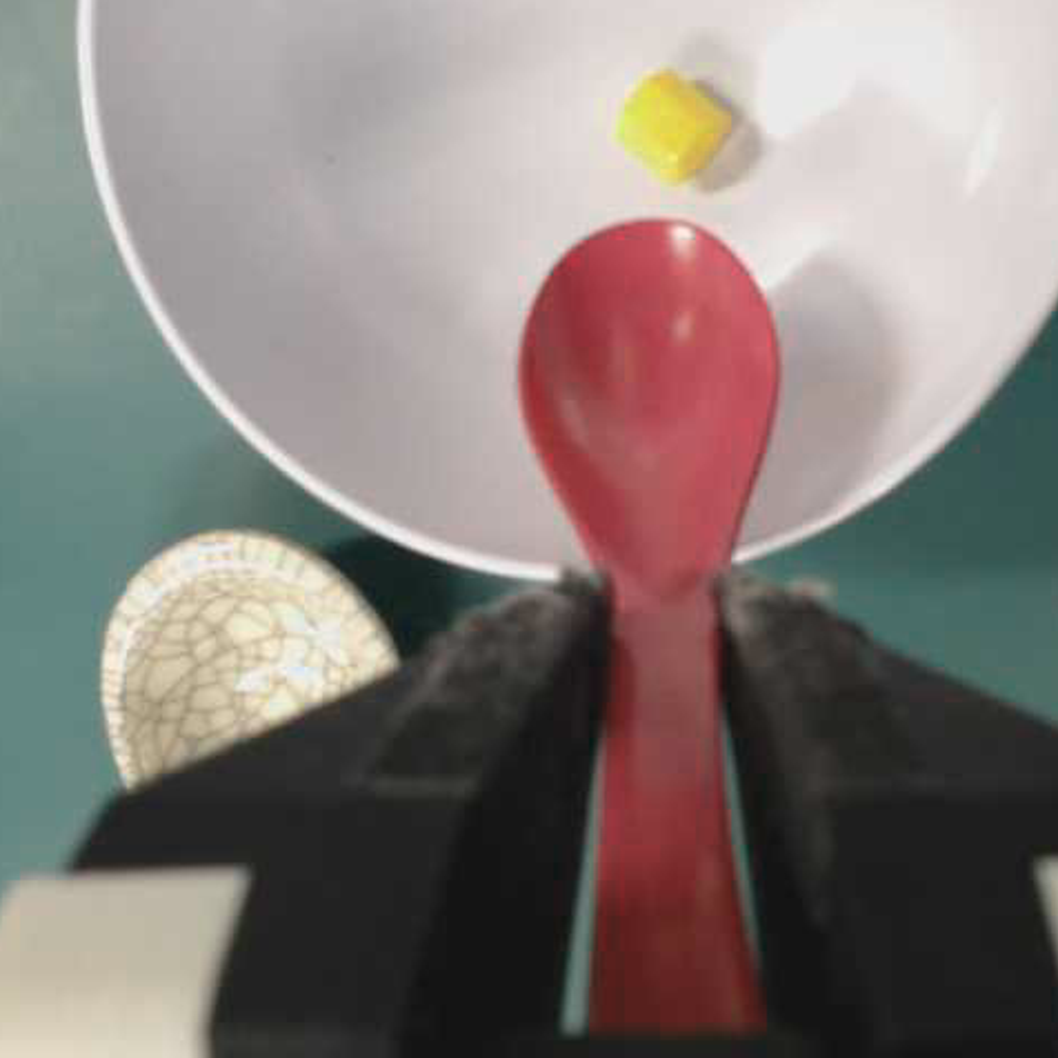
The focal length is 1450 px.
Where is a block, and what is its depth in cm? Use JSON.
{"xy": [672, 125], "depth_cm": 24.3}
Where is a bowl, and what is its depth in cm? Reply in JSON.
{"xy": [321, 323], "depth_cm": 24.1}
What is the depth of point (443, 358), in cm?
25.1
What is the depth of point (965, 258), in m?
0.222
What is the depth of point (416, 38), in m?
0.256
